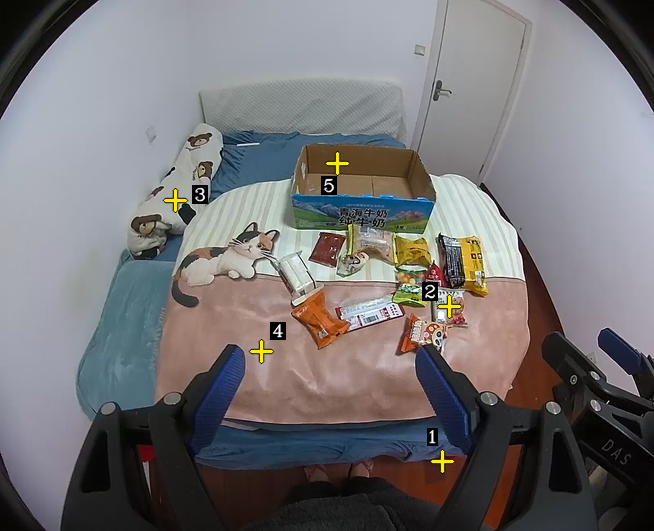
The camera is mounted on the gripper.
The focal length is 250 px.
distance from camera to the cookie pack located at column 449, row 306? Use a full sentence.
Looking through the camera, the cookie pack located at column 449, row 306 is about 503 mm away.

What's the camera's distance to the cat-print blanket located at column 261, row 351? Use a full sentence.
The depth at the cat-print blanket located at column 261, row 351 is 467 mm.

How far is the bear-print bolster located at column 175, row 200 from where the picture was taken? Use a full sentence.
The bear-print bolster located at column 175, row 200 has a depth from the camera of 992 mm.

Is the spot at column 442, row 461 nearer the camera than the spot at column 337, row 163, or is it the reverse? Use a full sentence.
Looking at the spot at column 442, row 461 and the spot at column 337, row 163, the camera sits closer to the spot at column 337, row 163.

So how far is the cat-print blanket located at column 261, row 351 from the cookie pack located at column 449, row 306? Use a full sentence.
The cat-print blanket located at column 261, row 351 and the cookie pack located at column 449, row 306 are 405 mm apart.

